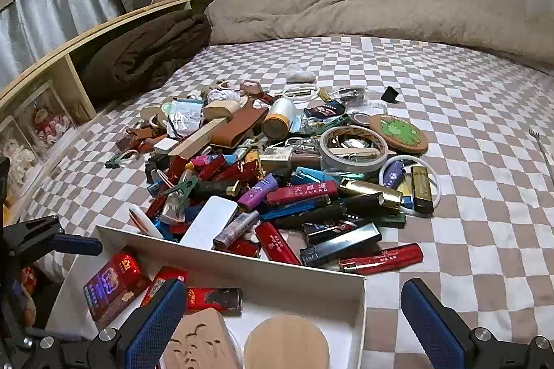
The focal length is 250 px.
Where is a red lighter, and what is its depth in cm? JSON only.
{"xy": [287, 194], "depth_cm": 28.8}
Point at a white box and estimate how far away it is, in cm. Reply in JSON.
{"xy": [326, 301], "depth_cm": 20.8}
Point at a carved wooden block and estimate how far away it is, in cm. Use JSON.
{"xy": [202, 366], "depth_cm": 16.5}
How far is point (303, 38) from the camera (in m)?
0.903
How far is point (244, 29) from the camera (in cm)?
90.7
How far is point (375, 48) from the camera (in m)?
0.718
